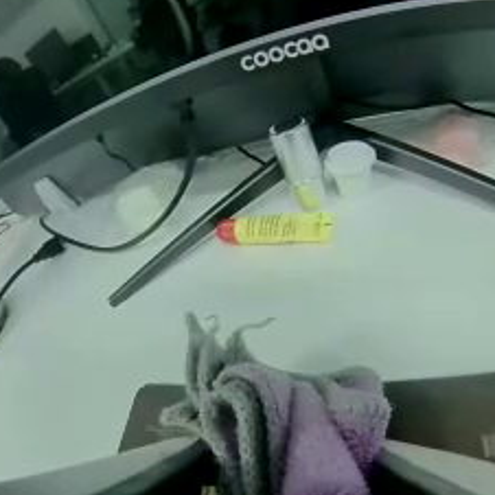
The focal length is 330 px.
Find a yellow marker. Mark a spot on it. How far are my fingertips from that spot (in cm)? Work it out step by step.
Where the fingertips would meet: at (263, 427), depth ≈ 10.7 cm
Yellow marker: at (263, 228), depth ≈ 21.9 cm
Forward = object depth − fingertip depth = 21.9 − 10.7 = 11.2 cm
Right of the fingertips ≈ -0.6 cm
Down from the fingertips ≈ -8.2 cm
Total distance = √(forward² + right² + down²) = √(11.2² + (-0.6)² + (-8.2)²) = 13.9 cm
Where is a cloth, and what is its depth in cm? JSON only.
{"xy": [296, 441], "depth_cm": 8.4}
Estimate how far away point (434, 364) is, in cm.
13.5
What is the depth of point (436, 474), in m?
0.07
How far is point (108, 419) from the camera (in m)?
0.17
